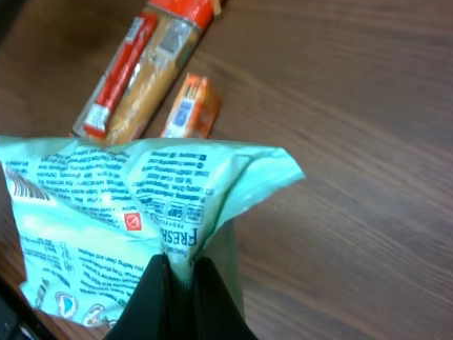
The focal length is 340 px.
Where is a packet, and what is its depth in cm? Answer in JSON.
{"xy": [182, 8], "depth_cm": 39.0}
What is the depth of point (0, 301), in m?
0.398
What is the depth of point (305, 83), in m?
0.349
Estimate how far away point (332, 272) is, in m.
0.298
